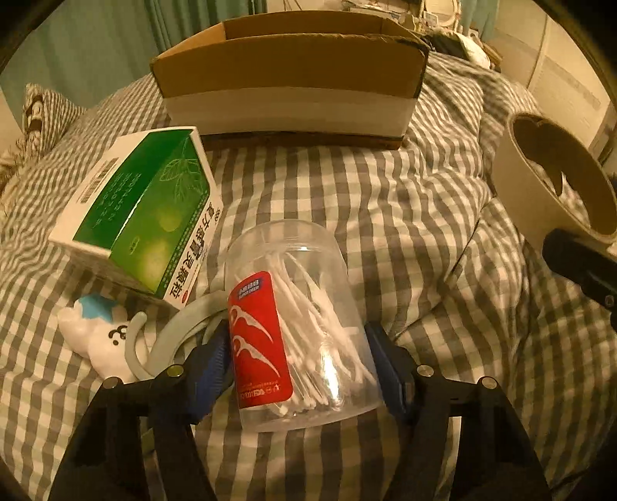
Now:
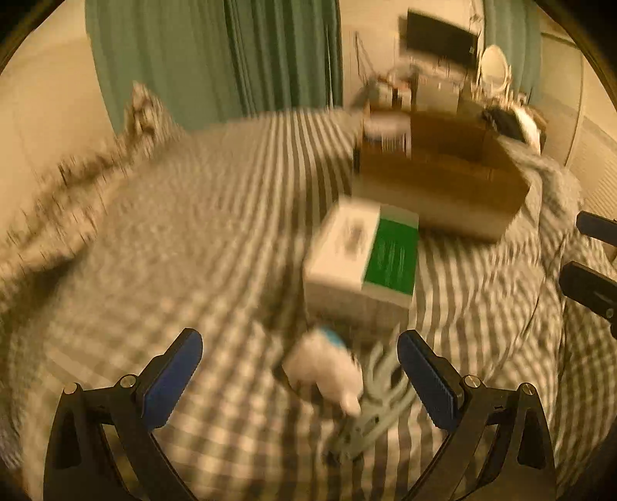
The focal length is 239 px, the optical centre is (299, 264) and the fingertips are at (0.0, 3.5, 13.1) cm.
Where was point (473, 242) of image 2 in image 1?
[349, 147]
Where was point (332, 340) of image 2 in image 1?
[87, 311]
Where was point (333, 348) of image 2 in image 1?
[85, 323]
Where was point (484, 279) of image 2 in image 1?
[365, 195]
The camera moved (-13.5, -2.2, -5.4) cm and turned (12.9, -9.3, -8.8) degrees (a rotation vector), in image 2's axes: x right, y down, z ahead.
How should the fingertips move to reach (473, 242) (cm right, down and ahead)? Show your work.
Match in image 1: (349, 147)
Lens distortion: too large to triangulate
Depth by eye ≈ 24.5 cm
Right of the camera ≈ 22.2 cm
Down from the camera ≈ -2.8 cm
Offset = (right, down, depth) - fingertips = (22.2, -2.8, 24.5) - (0.0, 3.5, 13.1) = (22.2, -6.3, 11.4) cm
Between the fingers? no
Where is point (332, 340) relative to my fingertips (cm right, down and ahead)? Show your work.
Match in image 1: (87, 311)
Lens distortion: too large to triangulate
Depth by eye ≈ 16.2 cm
Right of the camera ≈ 2.3 cm
Down from the camera ≈ 5.4 cm
Offset = (right, down, depth) - fingertips = (2.3, 5.4, 16.2) - (0.0, 3.5, 13.1) = (2.3, 1.9, 3.1) cm
Between the fingers? no
